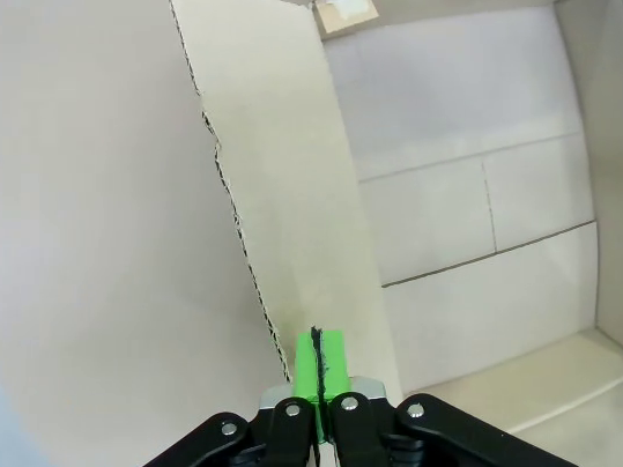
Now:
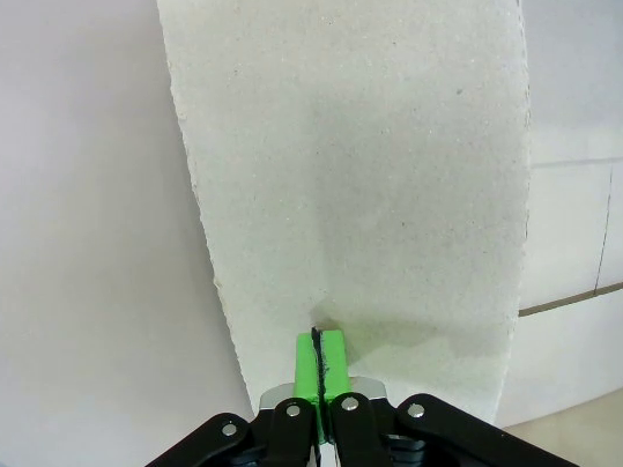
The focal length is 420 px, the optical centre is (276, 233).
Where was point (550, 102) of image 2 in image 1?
[419, 125]
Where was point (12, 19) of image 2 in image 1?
[81, 112]
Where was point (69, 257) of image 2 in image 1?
[124, 266]
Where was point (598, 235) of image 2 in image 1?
[483, 209]
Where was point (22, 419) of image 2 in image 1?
[77, 413]
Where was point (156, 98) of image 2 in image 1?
[177, 158]
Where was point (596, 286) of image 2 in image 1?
[496, 249]
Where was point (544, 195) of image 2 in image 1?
[429, 187]
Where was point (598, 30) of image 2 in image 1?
[448, 70]
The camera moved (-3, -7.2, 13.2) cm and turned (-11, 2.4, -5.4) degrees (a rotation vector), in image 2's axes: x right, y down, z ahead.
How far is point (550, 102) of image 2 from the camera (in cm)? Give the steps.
Match in image 1: (419, 125)
Lens distortion: too large to triangulate
Estimated depth ~ 18.6 cm
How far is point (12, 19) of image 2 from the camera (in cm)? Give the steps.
Match in image 1: (81, 112)
Lens distortion: too large to triangulate
Estimated depth ~ 18.8 cm
